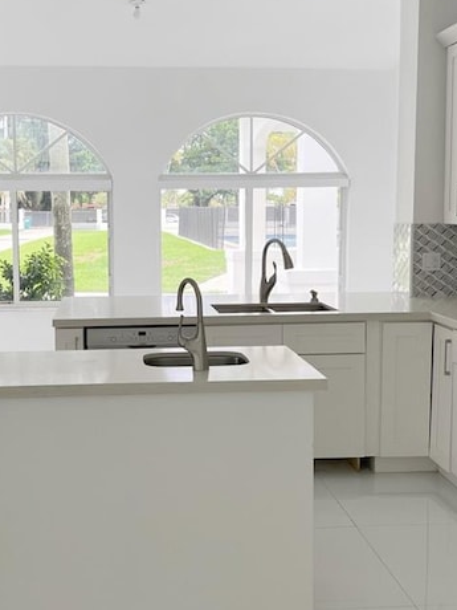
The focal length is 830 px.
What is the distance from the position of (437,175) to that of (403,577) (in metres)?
2.38

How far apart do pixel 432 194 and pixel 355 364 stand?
3.83 feet

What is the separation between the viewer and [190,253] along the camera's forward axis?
810 centimetres

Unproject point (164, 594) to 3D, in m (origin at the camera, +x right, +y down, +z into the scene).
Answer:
(-0.20, 0.90, 2.58)

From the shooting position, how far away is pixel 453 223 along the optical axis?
4550mm

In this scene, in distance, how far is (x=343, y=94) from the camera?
7.93 m

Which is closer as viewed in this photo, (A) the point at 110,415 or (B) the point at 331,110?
(A) the point at 110,415

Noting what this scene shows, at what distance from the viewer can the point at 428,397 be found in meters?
4.19

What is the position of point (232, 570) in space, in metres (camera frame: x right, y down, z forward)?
(0.01, 0.83, 2.61)

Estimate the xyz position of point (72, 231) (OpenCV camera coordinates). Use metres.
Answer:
(-1.52, -0.71, 7.94)

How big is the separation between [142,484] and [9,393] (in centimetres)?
49

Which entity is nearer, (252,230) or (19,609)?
(19,609)

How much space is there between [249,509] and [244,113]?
5.73m

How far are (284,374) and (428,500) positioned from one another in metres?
1.68

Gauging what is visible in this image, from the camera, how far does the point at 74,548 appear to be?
253 cm

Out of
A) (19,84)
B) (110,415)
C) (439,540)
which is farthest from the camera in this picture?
(19,84)

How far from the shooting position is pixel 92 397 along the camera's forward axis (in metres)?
2.48

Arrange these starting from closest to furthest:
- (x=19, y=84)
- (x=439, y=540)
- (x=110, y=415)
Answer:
1. (x=110, y=415)
2. (x=439, y=540)
3. (x=19, y=84)

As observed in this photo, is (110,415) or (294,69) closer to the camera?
(110,415)

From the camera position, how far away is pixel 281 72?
7.79 m

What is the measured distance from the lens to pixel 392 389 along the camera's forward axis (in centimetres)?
418

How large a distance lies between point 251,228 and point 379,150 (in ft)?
4.76

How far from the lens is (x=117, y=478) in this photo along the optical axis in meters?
2.53
